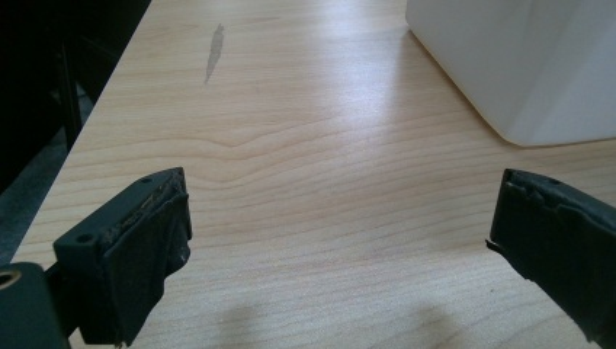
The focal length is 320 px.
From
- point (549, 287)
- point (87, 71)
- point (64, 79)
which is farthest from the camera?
point (87, 71)

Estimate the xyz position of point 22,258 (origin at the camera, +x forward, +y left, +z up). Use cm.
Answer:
(12.8, 11.7, -3.4)

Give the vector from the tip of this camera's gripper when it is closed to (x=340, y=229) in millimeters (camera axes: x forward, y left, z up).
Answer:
(22, -4, -16)

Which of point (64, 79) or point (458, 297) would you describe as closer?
point (458, 297)

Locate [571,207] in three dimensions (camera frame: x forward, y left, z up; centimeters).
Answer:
(6.6, -5.5, -0.7)

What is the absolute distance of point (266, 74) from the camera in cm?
21.9

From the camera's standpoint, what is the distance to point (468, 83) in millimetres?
186

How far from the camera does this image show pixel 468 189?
5.84 inches

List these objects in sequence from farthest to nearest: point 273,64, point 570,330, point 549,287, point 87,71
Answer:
point 87,71
point 273,64
point 570,330
point 549,287

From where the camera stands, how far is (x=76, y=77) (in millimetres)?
1036

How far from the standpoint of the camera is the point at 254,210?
0.471 ft

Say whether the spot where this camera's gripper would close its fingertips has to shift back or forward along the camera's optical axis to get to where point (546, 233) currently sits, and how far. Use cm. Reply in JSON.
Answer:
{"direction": "back", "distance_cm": 4.2}

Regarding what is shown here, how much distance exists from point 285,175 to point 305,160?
14mm

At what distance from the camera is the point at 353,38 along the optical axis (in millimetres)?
253

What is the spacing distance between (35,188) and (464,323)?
43.39 inches

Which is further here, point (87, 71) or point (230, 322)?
point (87, 71)

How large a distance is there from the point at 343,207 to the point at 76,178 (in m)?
0.14

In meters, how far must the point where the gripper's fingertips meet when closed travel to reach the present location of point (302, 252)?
0.03

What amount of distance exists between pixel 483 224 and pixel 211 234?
11.7cm

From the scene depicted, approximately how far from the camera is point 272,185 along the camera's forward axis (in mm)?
153

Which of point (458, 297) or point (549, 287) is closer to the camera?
point (549, 287)

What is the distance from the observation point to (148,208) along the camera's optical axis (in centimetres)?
7.3

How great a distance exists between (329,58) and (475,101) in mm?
105

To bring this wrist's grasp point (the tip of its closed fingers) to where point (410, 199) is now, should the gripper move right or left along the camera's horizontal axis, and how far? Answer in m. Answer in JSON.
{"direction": "right", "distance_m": 0.037}

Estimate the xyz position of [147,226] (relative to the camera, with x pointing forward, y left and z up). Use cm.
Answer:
(7.0, 3.6, -1.2)

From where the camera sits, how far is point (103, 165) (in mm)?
165

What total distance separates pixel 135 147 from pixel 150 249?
0.12m
